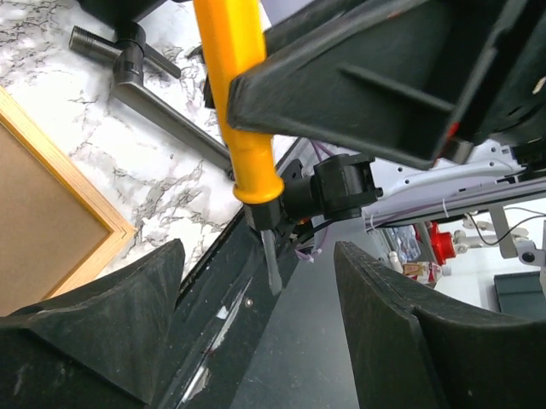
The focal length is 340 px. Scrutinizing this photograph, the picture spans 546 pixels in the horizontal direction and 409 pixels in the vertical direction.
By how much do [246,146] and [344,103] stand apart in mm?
38

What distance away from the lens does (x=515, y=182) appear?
2.172 ft

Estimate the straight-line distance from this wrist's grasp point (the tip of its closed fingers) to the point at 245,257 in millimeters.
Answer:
291

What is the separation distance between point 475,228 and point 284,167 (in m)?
1.07

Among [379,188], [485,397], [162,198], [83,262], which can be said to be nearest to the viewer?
[485,397]

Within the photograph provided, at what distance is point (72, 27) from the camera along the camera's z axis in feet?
1.00

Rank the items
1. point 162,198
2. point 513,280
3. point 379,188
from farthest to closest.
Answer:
point 513,280 → point 379,188 → point 162,198

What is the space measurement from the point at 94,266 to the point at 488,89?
27.3 cm

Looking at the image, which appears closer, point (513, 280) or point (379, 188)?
point (379, 188)

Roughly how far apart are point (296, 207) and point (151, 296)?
382mm

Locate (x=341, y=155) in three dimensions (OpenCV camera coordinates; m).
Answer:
(0.087, -0.070, 0.440)

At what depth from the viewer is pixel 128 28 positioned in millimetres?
325

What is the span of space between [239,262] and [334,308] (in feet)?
0.85

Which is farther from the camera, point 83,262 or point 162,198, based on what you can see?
point 162,198

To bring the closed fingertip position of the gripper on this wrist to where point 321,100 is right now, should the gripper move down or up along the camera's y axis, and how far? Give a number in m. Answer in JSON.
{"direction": "up", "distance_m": 0.054}

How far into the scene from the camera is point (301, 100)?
0.10m

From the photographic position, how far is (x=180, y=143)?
38.5 centimetres

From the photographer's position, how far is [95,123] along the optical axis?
0.30 metres

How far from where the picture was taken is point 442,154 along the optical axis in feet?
0.44

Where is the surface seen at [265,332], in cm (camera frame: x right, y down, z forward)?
(-1.2, 16.1, 43.1)

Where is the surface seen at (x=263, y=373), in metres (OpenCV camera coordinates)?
(-0.015, 0.204, 0.411)

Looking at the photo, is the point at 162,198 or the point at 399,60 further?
the point at 162,198

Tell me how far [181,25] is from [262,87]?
410 mm

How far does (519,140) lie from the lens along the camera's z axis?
191 mm

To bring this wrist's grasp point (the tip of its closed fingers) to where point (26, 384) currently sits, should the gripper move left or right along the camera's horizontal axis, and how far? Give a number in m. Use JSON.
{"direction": "left", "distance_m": 0.038}

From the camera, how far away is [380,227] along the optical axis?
32.55 inches

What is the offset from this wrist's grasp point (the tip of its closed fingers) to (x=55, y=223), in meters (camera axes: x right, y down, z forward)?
(-0.157, -0.007, 0.097)
